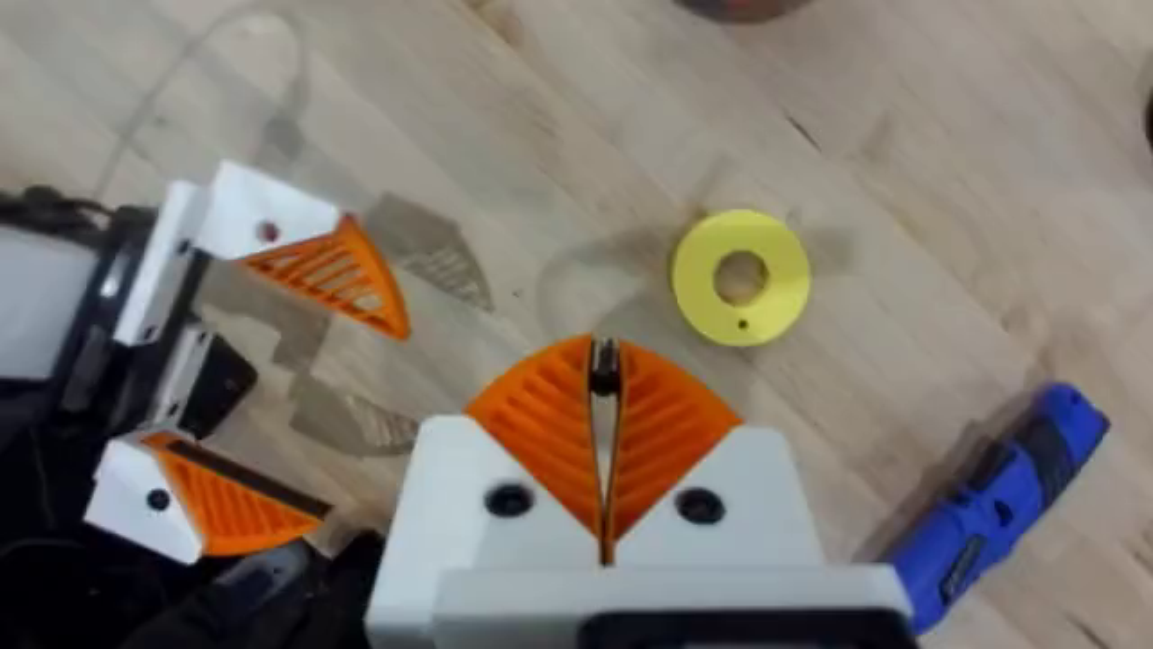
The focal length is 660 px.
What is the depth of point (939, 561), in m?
0.424
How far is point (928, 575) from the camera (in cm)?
42.5
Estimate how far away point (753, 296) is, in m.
0.445
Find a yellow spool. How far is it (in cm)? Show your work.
Position in the image: (743, 231)
Opposite edges: (672, 277), (809, 277)
Size in the image = 809 - 672 = 137 px
Physical size ~ 8.9 cm
Depth = focal length * physical size / size in the image = 660 * 8.9 / 137 = 42.9 cm
